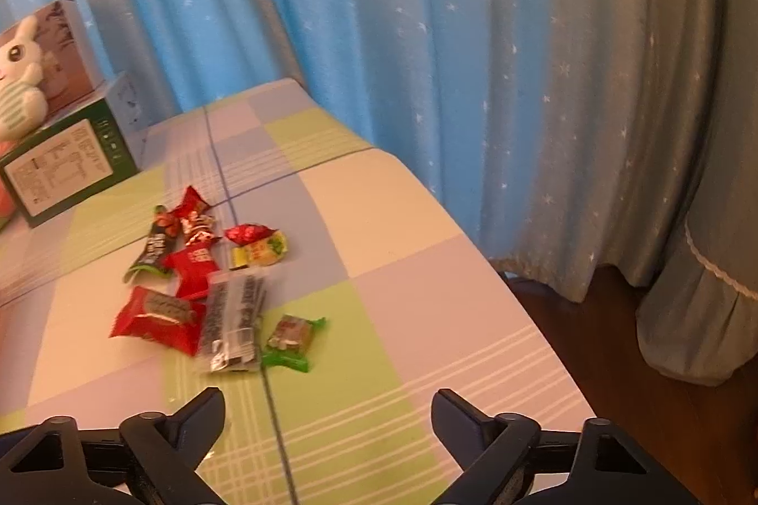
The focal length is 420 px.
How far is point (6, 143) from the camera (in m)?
0.519
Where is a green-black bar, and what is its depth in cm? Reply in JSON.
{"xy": [152, 253], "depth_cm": 36.1}
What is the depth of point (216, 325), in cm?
27.1
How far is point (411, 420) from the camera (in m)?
0.220
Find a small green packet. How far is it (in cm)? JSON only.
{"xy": [293, 342], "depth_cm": 25.7}
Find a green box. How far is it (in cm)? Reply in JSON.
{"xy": [67, 171], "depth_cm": 48.6}
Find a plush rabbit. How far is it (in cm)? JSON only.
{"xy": [11, 85], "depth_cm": 40.4}
